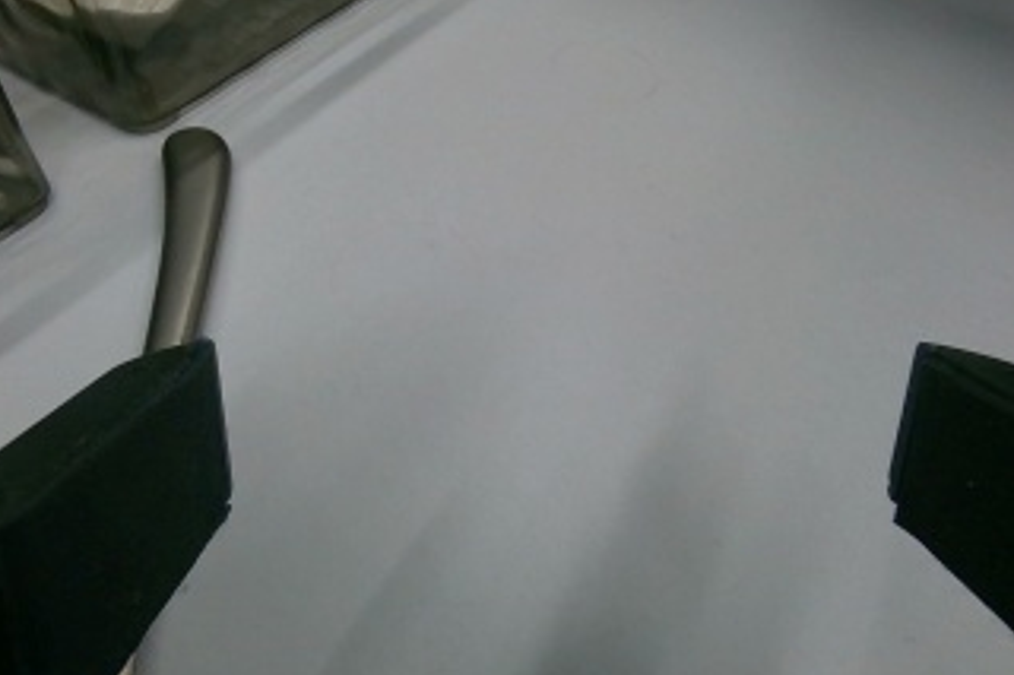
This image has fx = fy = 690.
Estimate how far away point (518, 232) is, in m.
0.196
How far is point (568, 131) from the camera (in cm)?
22.7
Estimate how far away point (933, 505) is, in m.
0.078
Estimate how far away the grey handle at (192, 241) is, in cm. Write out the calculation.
True size ~ 1.4 cm
Endpoints: (161, 239), (218, 244)
Apparent size = sqrt((218 - 161)**2 + (244 - 239)**2) = 57 px
Depth = focal length * true size / apparent size = 690 * 1.4 / 57 = 16.9 cm
